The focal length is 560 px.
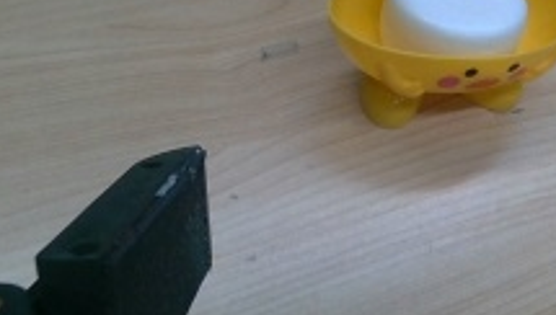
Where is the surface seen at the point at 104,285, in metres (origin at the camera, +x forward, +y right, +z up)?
(0.068, -0.020, -0.015)

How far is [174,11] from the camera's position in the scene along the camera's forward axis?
0.317 metres

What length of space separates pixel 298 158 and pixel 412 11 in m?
0.084

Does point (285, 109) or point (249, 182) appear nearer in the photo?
point (249, 182)

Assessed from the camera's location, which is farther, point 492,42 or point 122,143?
point 122,143

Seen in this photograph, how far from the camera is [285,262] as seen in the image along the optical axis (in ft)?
0.772

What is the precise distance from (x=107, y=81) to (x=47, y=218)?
7.6cm

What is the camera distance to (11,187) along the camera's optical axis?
252 mm

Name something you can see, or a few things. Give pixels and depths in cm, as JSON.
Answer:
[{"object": "yellow chick bowl", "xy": [554, 3], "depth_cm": 26.2}]

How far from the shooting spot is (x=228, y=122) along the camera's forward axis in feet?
0.903

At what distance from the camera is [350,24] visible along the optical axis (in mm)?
256

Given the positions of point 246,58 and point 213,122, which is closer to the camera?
point 213,122

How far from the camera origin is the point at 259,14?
319 mm

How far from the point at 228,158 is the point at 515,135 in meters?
0.145

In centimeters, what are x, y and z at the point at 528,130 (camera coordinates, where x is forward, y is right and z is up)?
(27.8, 13.1, 1.4)

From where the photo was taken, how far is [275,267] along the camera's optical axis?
23.4cm

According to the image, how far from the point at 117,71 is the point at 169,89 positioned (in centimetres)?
2.8

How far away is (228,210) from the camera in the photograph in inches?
9.77
